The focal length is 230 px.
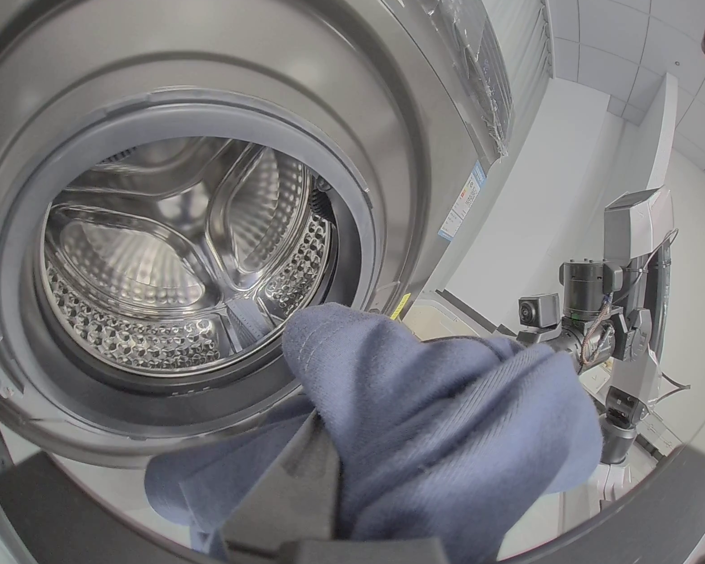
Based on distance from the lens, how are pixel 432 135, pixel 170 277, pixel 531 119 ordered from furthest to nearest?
pixel 531 119 > pixel 170 277 > pixel 432 135

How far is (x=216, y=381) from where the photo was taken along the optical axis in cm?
27.6

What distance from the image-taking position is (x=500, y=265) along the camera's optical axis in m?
2.094

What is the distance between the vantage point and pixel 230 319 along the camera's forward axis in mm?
458

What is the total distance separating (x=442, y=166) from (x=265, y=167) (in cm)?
32.6

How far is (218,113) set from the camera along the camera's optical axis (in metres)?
0.086

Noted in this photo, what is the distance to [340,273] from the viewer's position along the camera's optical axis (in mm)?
270

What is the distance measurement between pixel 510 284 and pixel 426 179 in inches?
93.82

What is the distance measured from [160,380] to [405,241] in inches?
13.44

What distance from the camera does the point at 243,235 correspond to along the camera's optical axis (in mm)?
445

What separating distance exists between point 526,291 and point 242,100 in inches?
101.86

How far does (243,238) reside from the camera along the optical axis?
0.450 metres

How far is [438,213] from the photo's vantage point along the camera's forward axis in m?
0.266

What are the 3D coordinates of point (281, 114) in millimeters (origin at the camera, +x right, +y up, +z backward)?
(-39, 90, -106)

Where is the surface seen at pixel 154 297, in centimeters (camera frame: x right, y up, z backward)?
(-36.9, -3.5, -36.0)

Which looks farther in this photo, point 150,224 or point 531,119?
point 531,119

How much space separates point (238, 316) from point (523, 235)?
246.5 centimetres

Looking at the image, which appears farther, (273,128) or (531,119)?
(531,119)

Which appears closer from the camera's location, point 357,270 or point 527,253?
point 357,270

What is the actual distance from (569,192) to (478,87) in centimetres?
250.5

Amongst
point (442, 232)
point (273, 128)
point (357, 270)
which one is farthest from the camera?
point (442, 232)

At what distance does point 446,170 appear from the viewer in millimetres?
222

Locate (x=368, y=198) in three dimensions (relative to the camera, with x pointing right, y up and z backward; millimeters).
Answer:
(13, 68, -182)
